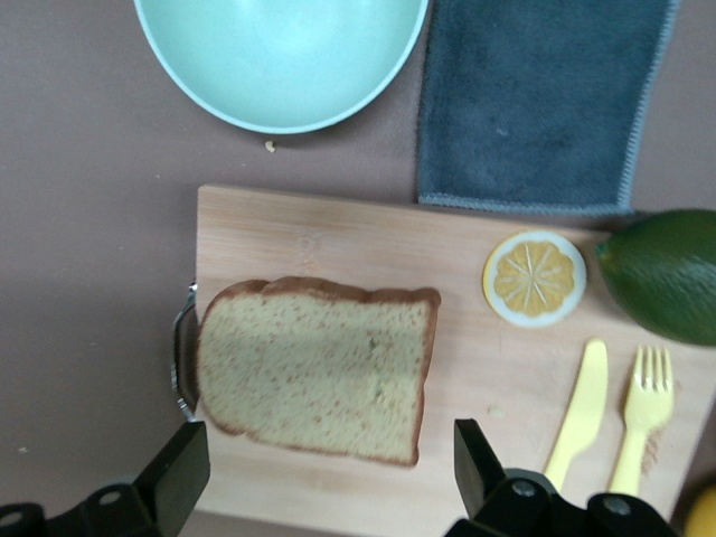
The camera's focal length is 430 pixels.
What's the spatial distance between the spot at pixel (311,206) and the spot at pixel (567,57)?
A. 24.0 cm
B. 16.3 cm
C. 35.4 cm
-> B
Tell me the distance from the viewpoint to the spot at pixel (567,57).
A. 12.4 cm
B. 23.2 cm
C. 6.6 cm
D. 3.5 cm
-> B
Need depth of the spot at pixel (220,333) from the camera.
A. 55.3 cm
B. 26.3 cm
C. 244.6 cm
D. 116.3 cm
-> B
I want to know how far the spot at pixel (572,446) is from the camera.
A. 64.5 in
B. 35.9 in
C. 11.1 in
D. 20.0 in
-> C
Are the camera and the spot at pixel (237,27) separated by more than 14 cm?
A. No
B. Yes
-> B
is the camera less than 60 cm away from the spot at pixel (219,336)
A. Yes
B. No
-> A
